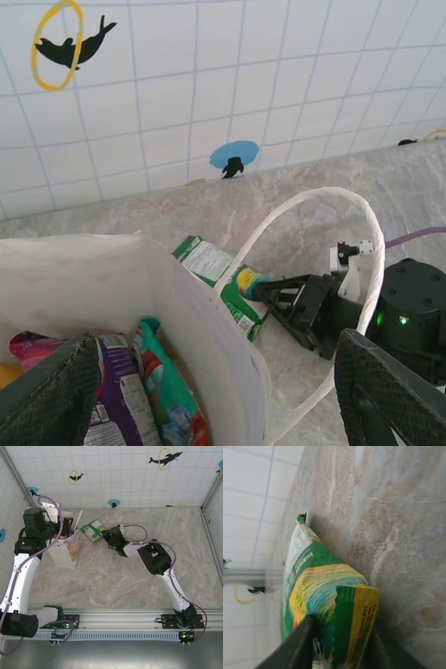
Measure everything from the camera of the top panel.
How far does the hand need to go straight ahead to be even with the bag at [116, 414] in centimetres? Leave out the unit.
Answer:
10.1
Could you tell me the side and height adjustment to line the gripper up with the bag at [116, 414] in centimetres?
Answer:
7.1 to the left / 17.1 down
